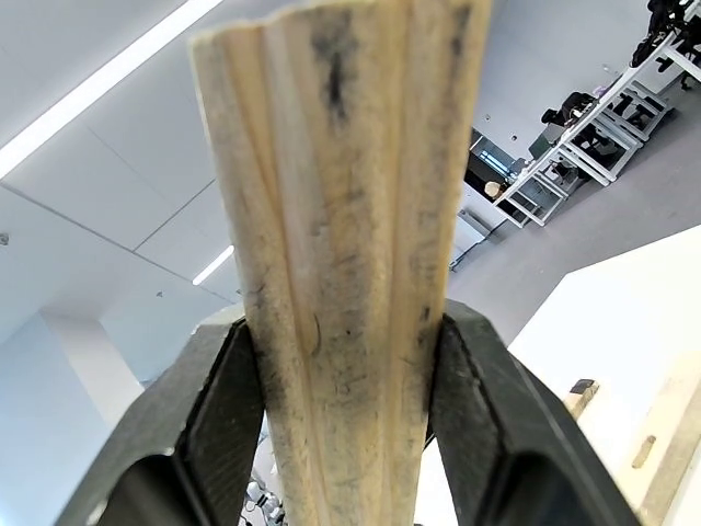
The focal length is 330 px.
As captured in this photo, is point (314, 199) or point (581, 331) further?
point (581, 331)

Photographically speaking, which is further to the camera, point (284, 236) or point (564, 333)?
point (564, 333)

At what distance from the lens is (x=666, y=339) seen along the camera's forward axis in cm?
35.5

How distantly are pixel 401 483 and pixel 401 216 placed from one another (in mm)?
77

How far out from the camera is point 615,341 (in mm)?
425

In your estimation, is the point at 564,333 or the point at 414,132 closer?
the point at 414,132

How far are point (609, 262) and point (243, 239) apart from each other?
713mm

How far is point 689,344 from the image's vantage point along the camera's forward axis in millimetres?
323

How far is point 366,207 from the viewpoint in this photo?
6.3 centimetres

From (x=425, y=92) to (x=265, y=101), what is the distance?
2.8 centimetres

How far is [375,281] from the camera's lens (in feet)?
0.223

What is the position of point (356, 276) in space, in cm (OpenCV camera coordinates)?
(0.2, -0.2, 6.7)

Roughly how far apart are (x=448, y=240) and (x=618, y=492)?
0.047 m

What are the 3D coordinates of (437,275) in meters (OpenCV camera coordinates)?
(0.019, -0.002, 0.070)

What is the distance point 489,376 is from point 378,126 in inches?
1.92

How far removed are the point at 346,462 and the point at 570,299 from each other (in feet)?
2.192

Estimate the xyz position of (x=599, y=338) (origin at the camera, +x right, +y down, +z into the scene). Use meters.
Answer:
(0.348, 0.073, 0.458)

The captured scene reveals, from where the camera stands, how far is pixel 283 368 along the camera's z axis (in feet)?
0.257

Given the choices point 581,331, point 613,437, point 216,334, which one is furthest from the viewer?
point 581,331

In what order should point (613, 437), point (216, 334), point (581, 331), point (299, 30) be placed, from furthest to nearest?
point (581, 331)
point (613, 437)
point (216, 334)
point (299, 30)

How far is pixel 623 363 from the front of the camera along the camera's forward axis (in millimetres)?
383

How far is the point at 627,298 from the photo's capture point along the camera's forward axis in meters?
0.468

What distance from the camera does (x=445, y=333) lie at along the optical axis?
0.075 metres
